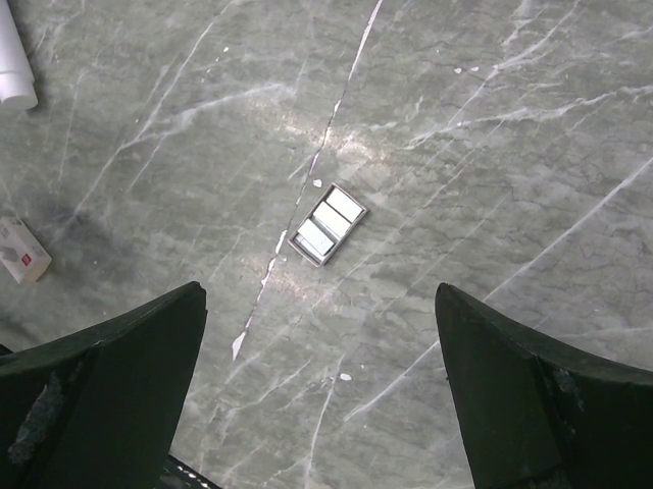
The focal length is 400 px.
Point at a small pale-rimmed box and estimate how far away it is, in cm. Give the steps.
Location: (332, 219)
Edges: (302, 255), (351, 195)
Apparent size = sqrt((351 - 302)**2 + (255 - 195)**2) = 77 px
Actual size ~ 5.6 cm
Depth = focal length * actual size / apparent size = 400 * 5.6 / 77 = 29.1 cm
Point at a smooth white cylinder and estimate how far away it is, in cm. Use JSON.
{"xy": [16, 76], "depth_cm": 33.1}
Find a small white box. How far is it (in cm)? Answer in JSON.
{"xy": [23, 257], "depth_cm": 34.2}
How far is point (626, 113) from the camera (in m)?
0.24
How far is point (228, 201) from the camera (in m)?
0.31
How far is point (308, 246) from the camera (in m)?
0.29
